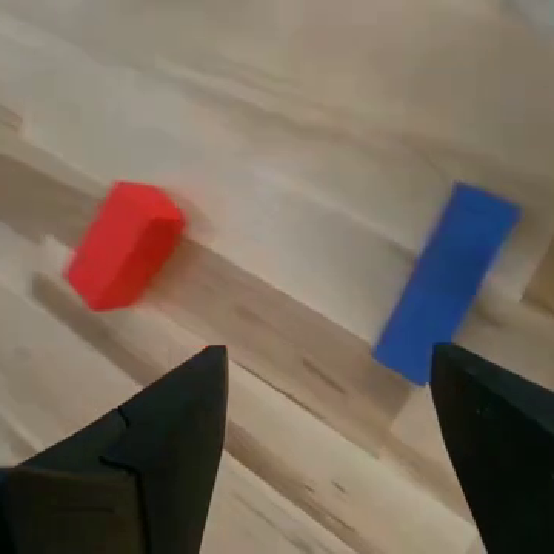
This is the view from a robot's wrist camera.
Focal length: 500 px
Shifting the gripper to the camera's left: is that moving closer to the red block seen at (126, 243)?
yes
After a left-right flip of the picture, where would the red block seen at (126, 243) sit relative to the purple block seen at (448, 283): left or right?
right
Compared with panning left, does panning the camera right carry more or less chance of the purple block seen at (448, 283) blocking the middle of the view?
more
